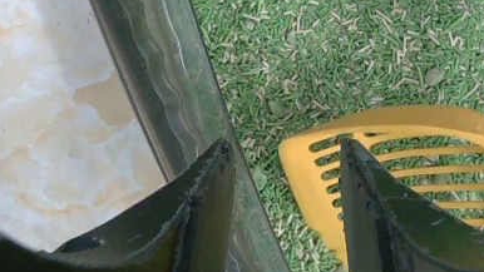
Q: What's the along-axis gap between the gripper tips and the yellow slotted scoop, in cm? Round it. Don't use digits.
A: Seven centimetres
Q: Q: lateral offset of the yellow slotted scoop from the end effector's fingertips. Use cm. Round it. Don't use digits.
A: Right: nine centimetres
